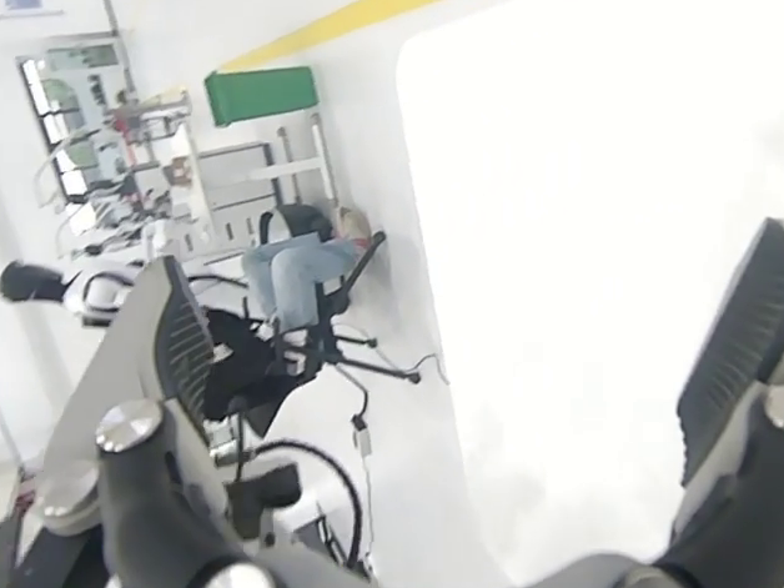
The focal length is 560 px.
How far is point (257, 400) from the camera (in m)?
2.190
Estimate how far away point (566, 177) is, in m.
0.373
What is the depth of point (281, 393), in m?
2.244
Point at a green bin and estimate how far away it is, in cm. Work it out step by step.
Pixel: (250, 95)
Opposite edges: (208, 101), (313, 80)
Size in the image = √((313 − 208)² + (101 − 80)²) = 107 px
Physical size ≈ 48.5 cm
Depth = focal length × physical size ÷ size in the image = 560 × 48.5 ÷ 107 = 253.8 cm
